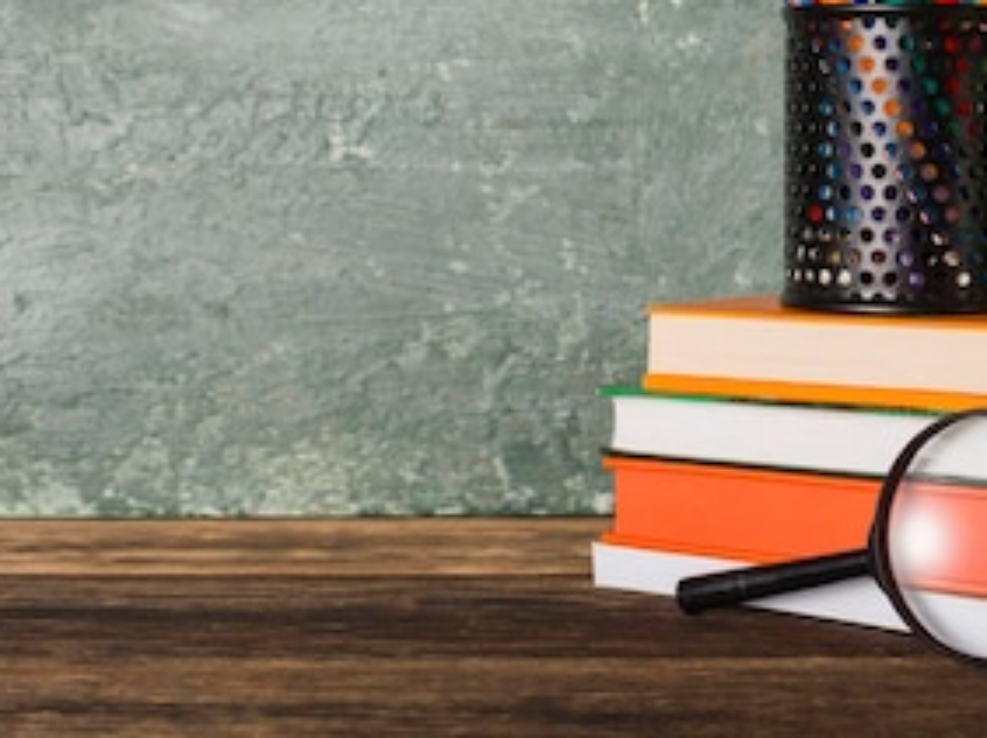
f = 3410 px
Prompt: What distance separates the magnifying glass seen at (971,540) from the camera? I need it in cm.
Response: 107.1

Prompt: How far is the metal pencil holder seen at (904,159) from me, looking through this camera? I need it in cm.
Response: 115.9

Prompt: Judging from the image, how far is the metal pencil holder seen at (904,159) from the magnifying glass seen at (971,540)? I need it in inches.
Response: 5.8

